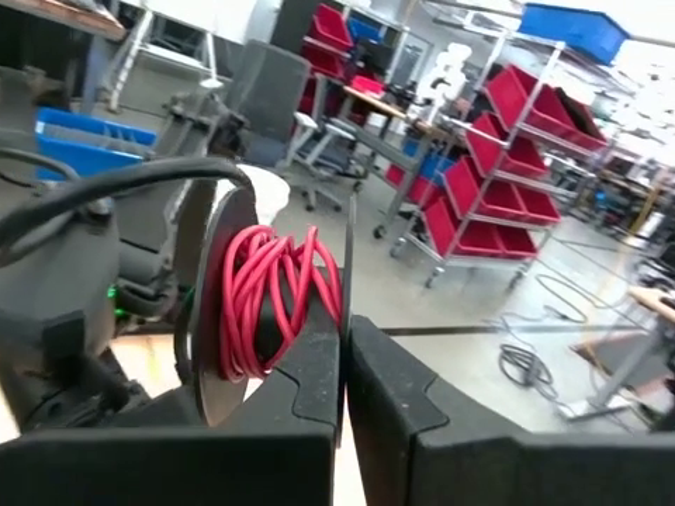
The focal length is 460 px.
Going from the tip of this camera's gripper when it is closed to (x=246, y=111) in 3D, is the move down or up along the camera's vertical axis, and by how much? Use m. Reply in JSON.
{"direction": "up", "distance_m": 0.983}

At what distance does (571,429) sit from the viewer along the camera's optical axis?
2454mm

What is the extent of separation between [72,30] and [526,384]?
10.545ft

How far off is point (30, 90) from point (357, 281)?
7.623ft

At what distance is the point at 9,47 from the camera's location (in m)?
2.500

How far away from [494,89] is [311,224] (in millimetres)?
1614

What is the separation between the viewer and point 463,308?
128.58 inches

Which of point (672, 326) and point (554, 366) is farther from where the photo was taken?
point (554, 366)

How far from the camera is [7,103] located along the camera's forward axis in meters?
2.342

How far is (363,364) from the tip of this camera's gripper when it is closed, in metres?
0.030

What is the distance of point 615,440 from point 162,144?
37.5 centimetres

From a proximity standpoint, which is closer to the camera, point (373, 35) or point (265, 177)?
point (265, 177)

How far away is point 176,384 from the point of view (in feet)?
2.070

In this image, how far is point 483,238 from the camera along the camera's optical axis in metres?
3.534

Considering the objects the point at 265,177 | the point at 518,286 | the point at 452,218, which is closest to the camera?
the point at 265,177

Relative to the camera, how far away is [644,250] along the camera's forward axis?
18.027 ft

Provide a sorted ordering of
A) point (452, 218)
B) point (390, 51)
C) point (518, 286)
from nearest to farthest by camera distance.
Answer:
point (452, 218)
point (518, 286)
point (390, 51)

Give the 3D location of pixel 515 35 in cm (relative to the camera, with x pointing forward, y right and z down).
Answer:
(313.0, 117.8, -145.2)

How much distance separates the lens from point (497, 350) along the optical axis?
2.911m

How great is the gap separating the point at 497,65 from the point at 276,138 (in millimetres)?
1682

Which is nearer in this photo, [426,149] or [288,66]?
[288,66]

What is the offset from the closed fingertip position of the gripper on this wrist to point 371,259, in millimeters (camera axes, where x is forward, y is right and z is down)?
(3328, 246, 28)

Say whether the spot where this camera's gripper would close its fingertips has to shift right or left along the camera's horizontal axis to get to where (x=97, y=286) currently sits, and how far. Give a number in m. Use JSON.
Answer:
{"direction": "left", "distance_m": 0.100}

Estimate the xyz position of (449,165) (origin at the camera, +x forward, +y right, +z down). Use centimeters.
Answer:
(351.8, 83.3, -66.4)

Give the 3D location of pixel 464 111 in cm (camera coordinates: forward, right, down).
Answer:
(343.3, 92.6, -104.1)

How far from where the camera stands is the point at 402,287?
321.9 centimetres

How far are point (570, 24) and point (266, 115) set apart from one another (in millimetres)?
1948
